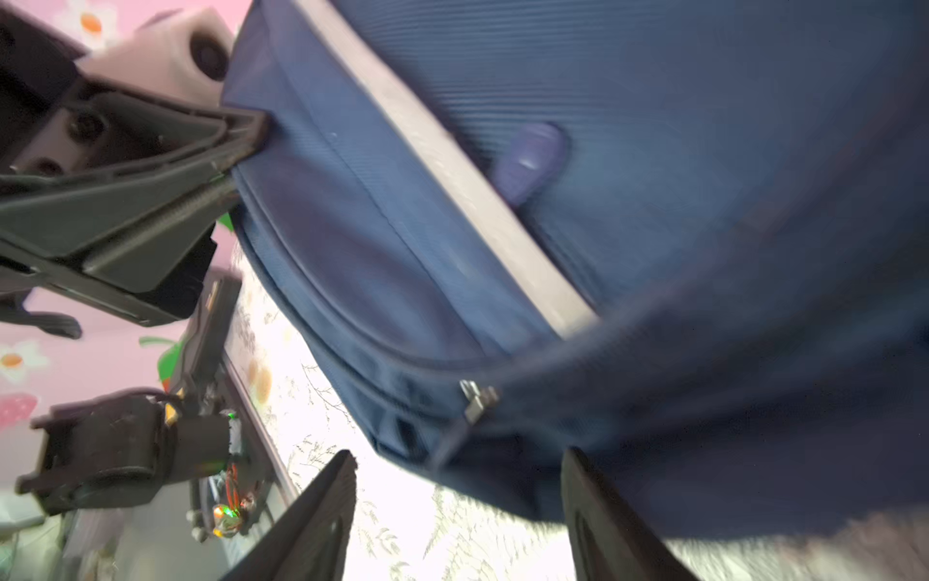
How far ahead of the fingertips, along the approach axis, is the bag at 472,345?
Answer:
0.4 in
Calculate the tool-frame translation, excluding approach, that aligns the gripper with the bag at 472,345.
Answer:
right 0.2 in, then up 1.3 in
